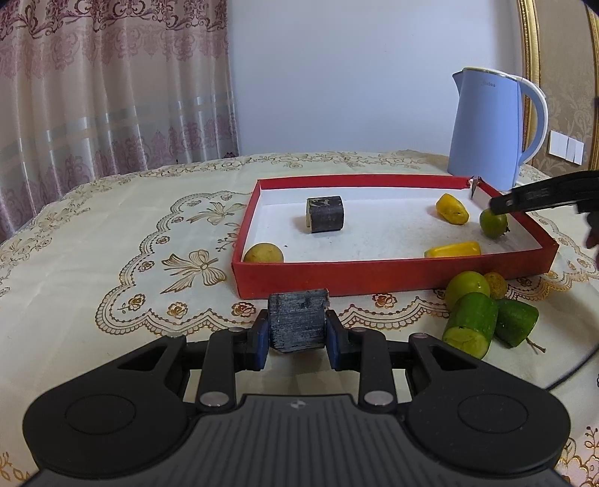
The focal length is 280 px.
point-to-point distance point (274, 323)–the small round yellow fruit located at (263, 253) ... 8.7 cm.
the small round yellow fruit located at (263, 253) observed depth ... 21.6 cm.
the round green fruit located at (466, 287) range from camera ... 16.9 cm.
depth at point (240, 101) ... 120.2 cm.
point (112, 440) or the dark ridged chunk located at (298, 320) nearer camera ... Point (112, 440).
